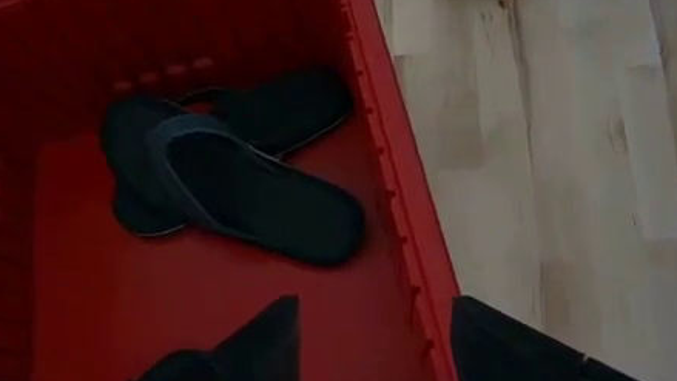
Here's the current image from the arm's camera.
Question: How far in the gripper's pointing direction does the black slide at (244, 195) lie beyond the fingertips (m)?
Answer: 0.378 m ahead.

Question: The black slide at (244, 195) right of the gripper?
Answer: Nope.

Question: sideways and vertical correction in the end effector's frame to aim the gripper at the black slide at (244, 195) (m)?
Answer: Move 0.098 m left and 0.075 m down.

